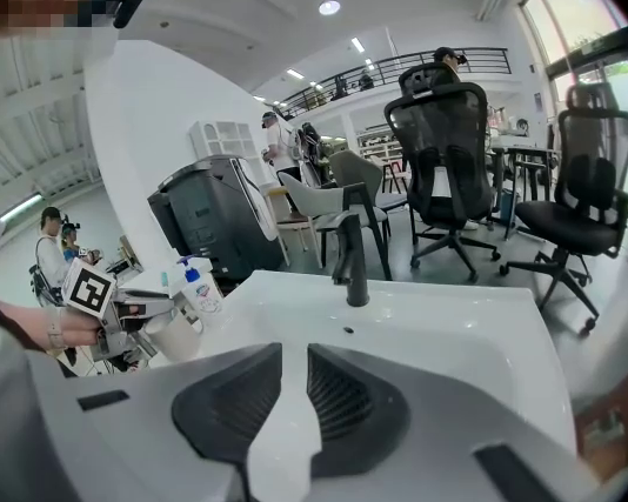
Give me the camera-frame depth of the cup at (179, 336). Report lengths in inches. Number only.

10.6

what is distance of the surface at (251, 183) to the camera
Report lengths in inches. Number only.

54.6

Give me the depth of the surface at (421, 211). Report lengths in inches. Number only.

37.5

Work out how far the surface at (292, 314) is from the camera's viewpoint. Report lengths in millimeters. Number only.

362

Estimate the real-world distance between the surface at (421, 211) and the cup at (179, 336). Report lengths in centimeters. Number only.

118.9

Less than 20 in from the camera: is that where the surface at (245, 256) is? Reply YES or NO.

NO

